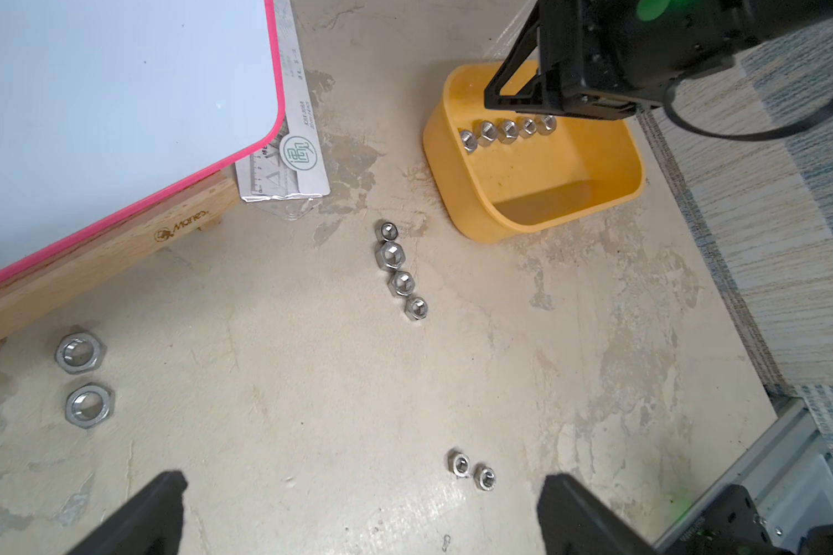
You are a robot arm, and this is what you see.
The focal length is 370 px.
(1) With 0.2 meters more along my pointing direction, would I still be short of the wooden stand near (55, 286)?
Solution: No
(2) The wooden stand near (55, 286) left of the gripper?
Solution: Yes
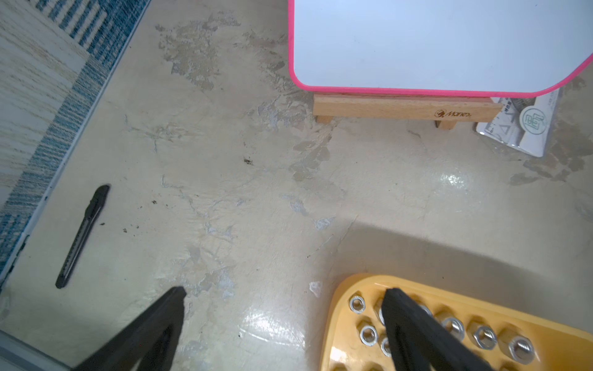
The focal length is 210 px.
(3) With 0.06 meters more along my pointing direction, would I still be short of the nuts near (356, 303)?
Solution: Yes
(4) The nuts near (356, 303) left of the gripper?
Solution: No
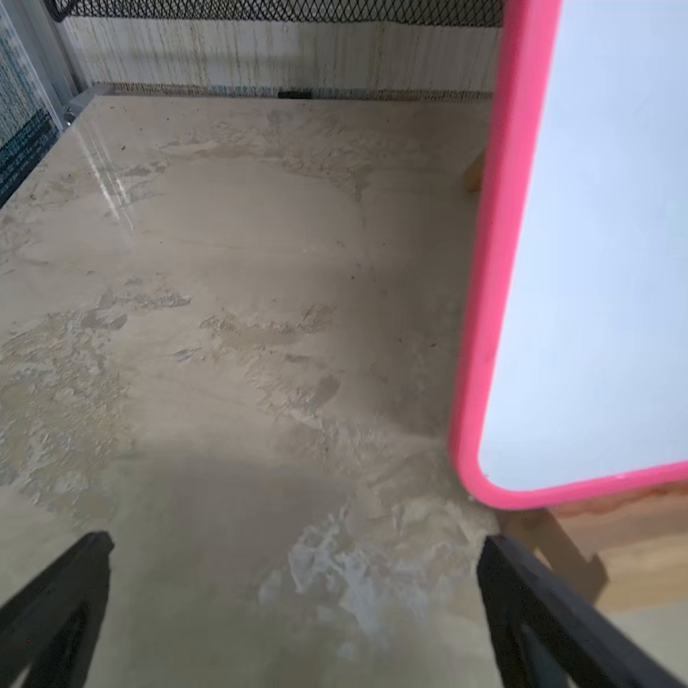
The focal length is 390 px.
(5) The pink-framed whiteboard near (663, 268) left of the gripper?
Solution: No
